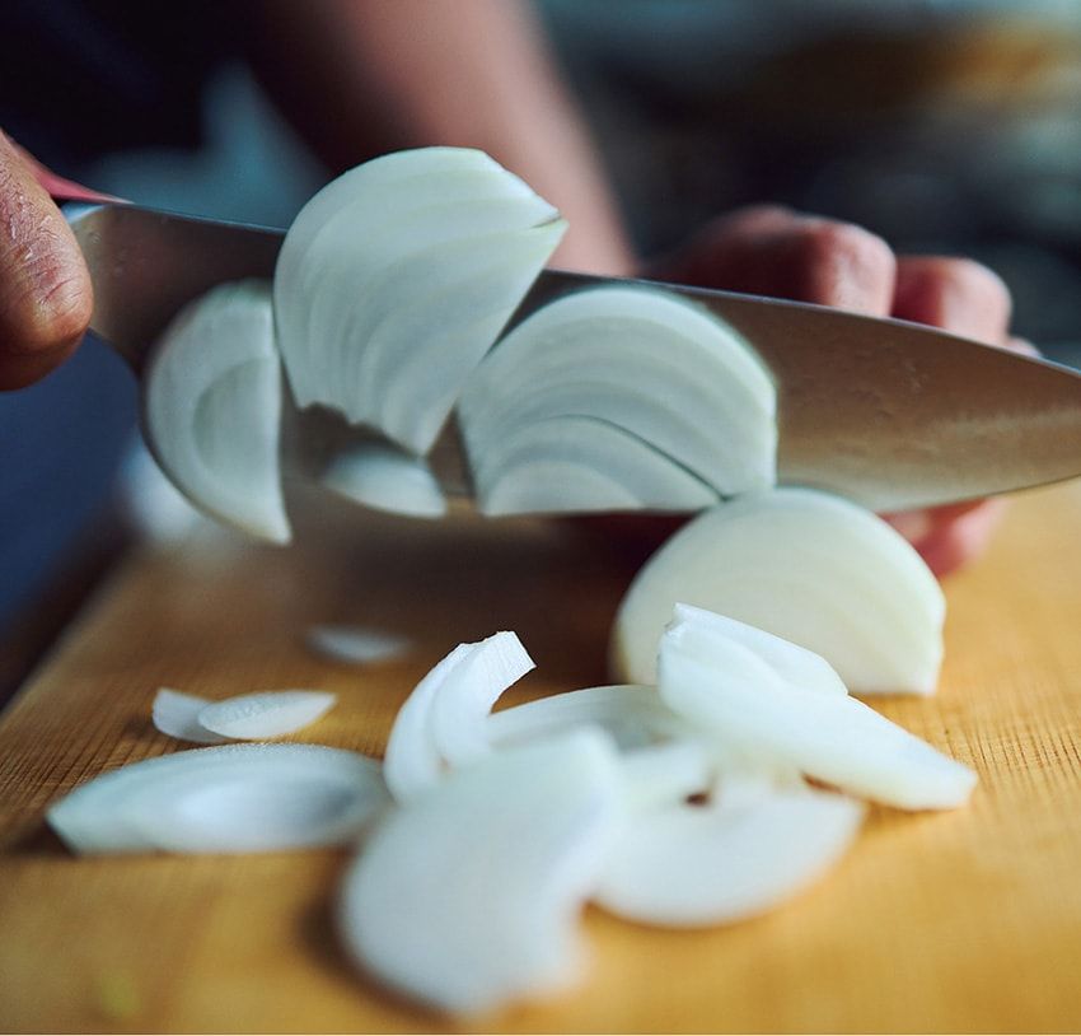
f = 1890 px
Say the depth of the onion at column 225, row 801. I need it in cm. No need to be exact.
About 33 cm from the camera.
